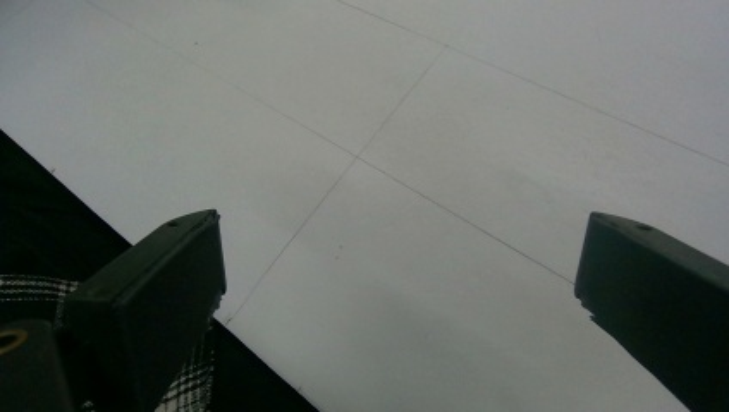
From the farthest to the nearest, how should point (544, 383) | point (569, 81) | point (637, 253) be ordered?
point (569, 81)
point (544, 383)
point (637, 253)

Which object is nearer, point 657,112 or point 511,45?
point 657,112

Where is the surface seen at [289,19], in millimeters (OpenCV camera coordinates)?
(-51, -127, 254)

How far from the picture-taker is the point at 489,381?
15.9cm

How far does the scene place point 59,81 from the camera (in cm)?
25.6

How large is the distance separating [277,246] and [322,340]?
0.053 meters

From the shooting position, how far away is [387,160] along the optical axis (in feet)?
0.671

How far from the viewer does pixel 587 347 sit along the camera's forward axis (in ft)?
0.525

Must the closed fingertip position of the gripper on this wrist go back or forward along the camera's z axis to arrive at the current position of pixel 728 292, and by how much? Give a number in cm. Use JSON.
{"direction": "back", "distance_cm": 5.3}

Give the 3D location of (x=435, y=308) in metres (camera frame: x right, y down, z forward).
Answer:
(0.033, 0.048, 0.173)

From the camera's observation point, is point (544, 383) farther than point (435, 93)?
No

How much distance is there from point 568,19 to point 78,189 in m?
0.313

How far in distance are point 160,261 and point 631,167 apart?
212 millimetres

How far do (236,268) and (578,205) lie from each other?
0.174 metres

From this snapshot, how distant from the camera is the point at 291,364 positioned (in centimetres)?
17.1

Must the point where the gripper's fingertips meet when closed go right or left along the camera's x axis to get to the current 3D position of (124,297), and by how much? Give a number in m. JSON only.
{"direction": "left", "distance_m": 0.046}

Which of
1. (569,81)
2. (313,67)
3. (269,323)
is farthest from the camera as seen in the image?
(313,67)

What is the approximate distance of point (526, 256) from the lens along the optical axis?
17.7 cm

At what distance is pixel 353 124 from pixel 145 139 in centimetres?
12.9

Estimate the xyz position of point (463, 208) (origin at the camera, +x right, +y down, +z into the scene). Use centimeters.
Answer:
(5.0, 0.2, 18.9)

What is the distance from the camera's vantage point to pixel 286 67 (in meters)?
0.238

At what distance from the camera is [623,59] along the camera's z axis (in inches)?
8.32

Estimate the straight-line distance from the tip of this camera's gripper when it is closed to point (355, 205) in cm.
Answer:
8.6

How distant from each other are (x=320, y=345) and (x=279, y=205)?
0.076 metres

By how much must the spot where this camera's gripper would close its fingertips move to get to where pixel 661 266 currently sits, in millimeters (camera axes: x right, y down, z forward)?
(47, 5, -43)

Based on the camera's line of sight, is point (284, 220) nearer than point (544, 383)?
No

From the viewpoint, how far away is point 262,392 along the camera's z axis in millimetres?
169
